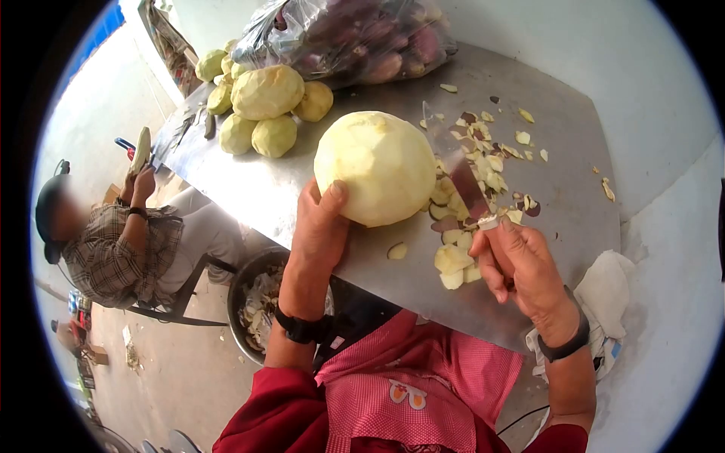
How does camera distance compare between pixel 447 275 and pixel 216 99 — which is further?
pixel 216 99

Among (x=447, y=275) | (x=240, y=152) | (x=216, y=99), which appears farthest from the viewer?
(x=216, y=99)

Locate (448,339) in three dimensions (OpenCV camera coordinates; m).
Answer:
(0.141, 0.237, 0.456)

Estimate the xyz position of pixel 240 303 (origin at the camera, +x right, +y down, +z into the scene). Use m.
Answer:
(-0.723, 0.366, 0.966)

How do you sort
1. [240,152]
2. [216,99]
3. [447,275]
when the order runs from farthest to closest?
[216,99] → [240,152] → [447,275]

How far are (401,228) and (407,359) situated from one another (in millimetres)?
264

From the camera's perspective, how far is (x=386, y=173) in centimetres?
19.5

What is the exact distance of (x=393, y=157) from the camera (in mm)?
196

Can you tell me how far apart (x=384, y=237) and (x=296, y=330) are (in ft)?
0.554

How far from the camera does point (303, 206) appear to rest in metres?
0.252

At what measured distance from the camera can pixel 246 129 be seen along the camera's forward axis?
1.164 ft

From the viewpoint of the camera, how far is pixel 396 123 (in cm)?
20.7

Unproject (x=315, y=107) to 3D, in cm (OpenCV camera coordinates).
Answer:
(-13.0, -23.5, 38.5)

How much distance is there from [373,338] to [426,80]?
57.3cm

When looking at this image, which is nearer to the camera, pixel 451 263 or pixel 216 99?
pixel 451 263

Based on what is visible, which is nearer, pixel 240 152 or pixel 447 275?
pixel 447 275

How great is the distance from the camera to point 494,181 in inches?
12.31

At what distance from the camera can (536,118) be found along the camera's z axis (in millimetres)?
393

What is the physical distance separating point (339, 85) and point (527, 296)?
1.665 feet

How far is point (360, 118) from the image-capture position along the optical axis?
20.3 centimetres

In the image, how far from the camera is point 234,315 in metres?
0.918

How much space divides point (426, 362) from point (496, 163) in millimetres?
399

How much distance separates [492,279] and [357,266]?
164 mm
